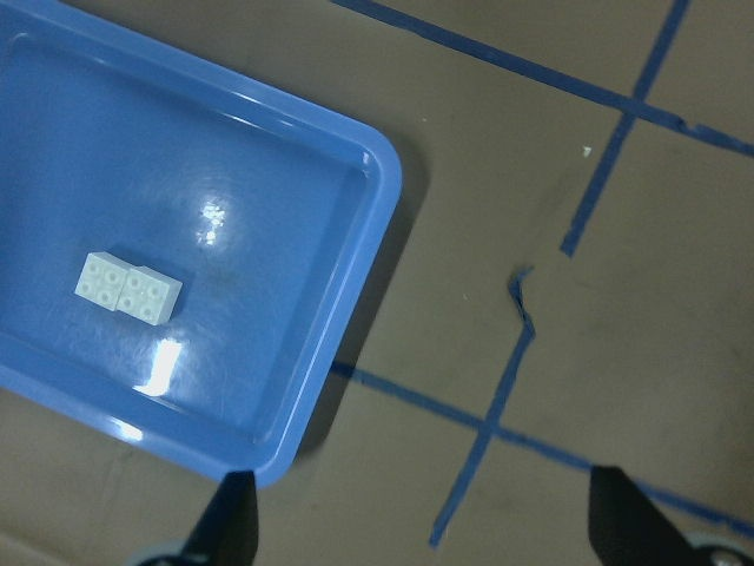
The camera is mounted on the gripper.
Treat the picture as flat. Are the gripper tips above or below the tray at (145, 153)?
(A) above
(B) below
B
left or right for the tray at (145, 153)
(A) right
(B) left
B
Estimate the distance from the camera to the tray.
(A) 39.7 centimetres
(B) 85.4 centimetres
A
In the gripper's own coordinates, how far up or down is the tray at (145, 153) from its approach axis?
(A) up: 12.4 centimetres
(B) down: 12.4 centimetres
A
